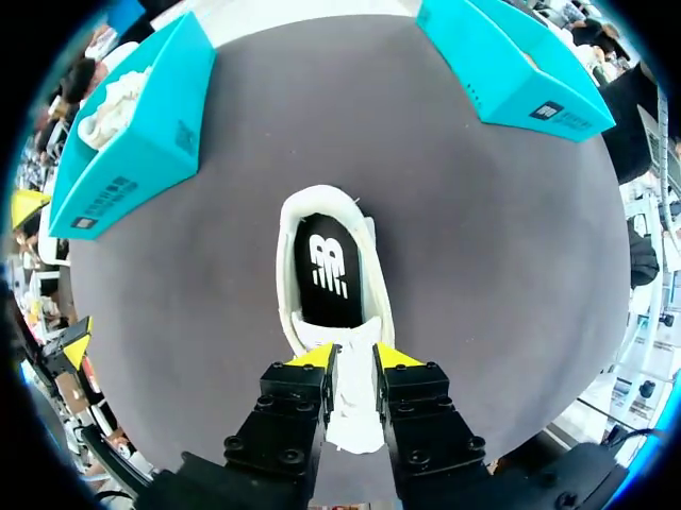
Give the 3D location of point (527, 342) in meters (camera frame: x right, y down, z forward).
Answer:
(0.267, 0.127, 0.257)

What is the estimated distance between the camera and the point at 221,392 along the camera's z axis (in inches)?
9.23

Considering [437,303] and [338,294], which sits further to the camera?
[437,303]

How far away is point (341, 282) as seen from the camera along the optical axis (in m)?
0.20

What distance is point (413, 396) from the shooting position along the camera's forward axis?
0.07 meters

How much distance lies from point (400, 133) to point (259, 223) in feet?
0.67

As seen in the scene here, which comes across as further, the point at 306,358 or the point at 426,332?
the point at 426,332

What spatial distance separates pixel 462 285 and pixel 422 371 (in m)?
0.20

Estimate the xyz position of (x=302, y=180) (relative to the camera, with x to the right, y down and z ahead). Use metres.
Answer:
(-0.060, -0.093, 0.239)

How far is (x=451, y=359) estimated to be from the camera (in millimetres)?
250

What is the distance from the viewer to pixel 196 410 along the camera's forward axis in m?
0.23

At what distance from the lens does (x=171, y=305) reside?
0.755 feet

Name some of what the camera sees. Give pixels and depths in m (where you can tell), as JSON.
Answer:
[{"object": "tongue", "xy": [352, 350]}, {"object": "insole", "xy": [326, 270], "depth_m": 0.200}]

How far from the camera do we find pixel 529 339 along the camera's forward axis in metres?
0.26

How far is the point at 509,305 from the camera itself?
0.833 feet

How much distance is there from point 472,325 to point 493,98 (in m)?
0.31

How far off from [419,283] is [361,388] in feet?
0.45

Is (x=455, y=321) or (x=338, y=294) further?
(x=455, y=321)
